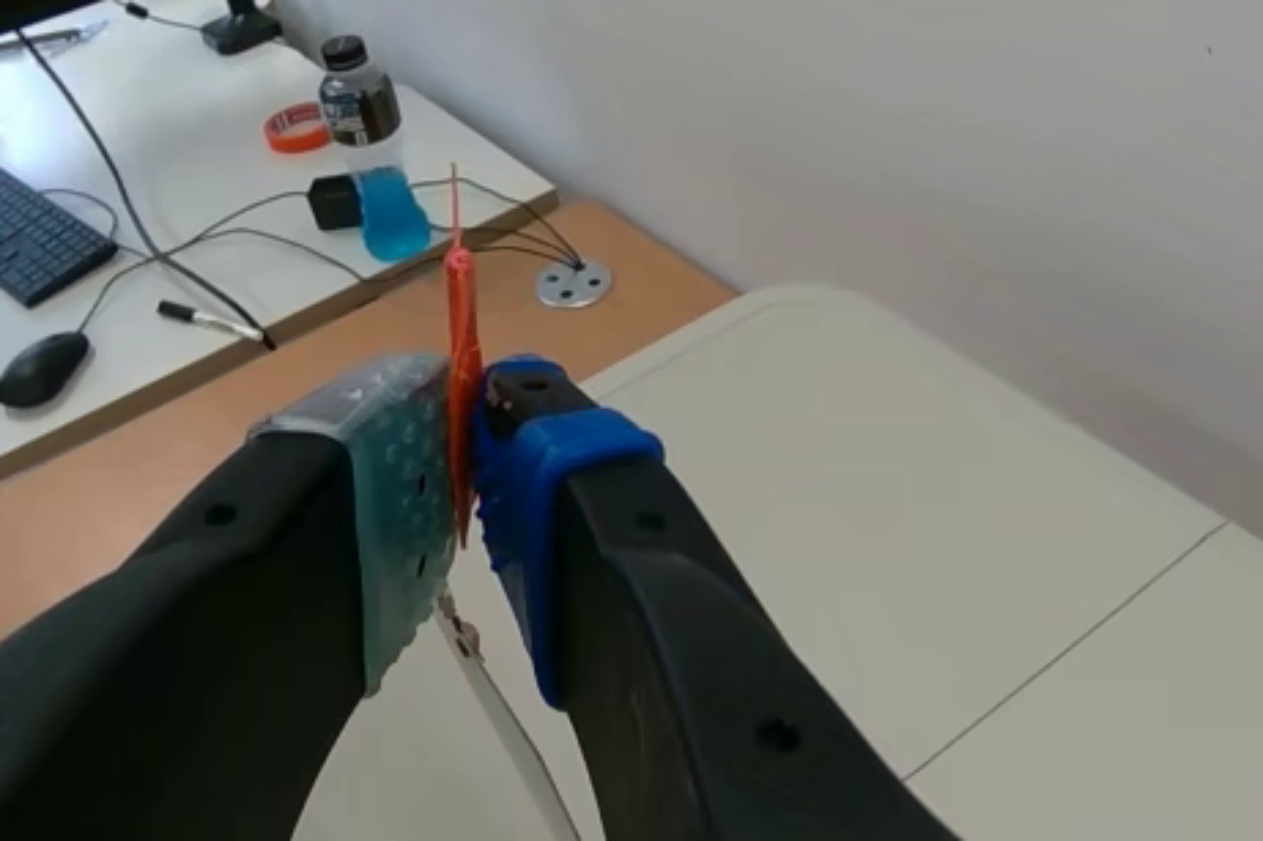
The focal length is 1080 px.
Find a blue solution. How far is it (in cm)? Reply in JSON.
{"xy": [395, 226], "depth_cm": 107.8}
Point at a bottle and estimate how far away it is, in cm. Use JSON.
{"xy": [357, 97], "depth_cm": 96.9}
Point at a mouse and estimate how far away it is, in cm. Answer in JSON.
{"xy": [42, 371], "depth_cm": 99.4}
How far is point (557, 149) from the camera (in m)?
1.149
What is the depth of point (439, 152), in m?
1.231
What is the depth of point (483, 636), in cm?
48.3
